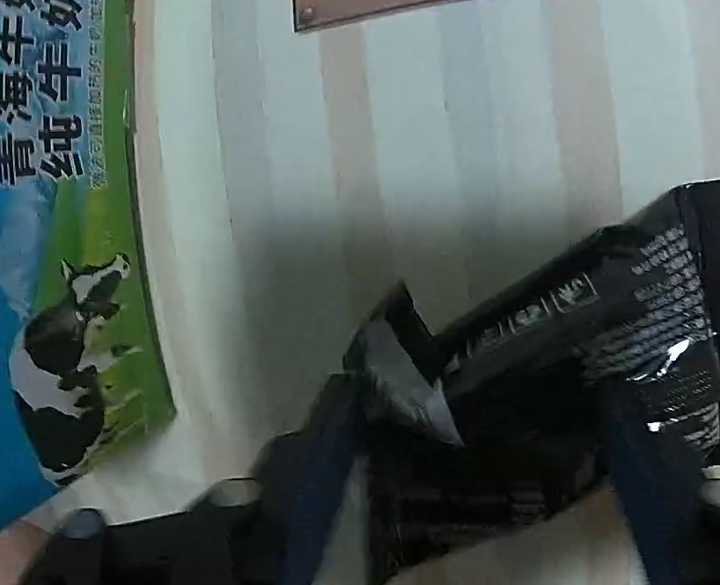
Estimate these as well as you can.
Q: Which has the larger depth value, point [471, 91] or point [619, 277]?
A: Point [471, 91].
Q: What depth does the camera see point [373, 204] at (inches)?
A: ~6.1 inches.
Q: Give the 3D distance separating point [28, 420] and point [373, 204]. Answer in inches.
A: ~4.9 inches.
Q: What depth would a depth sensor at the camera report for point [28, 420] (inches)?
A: ~5.4 inches.
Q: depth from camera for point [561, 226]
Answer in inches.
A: ~5.4 inches.
